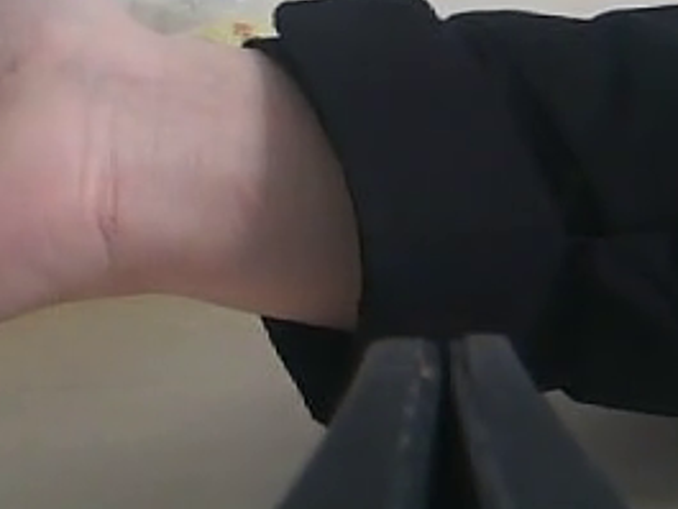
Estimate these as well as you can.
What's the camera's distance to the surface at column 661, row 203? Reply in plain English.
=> 26.8 cm.
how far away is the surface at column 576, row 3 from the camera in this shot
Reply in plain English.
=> Estimated at 51.9 cm.
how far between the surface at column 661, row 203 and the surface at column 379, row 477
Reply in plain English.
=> About 18.9 cm, straight-line.
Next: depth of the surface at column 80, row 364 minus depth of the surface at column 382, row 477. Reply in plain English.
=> by 28.8 cm
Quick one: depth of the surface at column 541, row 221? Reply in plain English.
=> The depth is 25.4 cm.
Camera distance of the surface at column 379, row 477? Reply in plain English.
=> Its depth is about 9.3 cm.
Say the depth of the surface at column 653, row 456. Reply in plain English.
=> It's roughly 33.3 cm from the lens.
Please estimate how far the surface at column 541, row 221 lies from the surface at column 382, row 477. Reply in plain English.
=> 16.7 cm
